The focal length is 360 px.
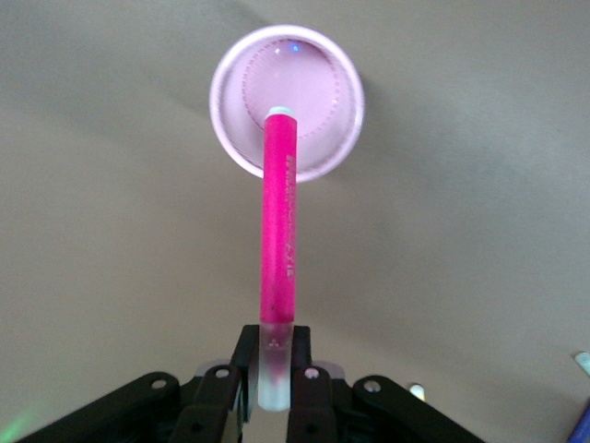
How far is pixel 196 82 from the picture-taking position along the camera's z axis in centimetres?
29.3

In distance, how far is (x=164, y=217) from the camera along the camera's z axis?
351 millimetres

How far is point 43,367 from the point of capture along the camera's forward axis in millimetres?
450

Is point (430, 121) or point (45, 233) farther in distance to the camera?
point (45, 233)

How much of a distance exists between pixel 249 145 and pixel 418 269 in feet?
0.752

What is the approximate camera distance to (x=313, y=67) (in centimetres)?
28.4

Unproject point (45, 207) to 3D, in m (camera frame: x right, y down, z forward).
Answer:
(-0.246, -0.018, 0.346)

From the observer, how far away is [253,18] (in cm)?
27.2

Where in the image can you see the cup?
[287,102]

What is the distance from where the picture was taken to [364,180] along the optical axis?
13.09 inches

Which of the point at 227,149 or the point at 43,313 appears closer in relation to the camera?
the point at 227,149

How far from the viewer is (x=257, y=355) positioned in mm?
149

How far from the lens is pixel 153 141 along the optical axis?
316 millimetres

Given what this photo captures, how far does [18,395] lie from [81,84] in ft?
1.427

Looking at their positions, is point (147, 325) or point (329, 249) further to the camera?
point (147, 325)

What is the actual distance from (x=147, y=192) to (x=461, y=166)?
29.3cm

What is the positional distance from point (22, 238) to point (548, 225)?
53.2cm

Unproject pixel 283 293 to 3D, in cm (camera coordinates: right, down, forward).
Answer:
(-0.6, 2.8, 14.5)
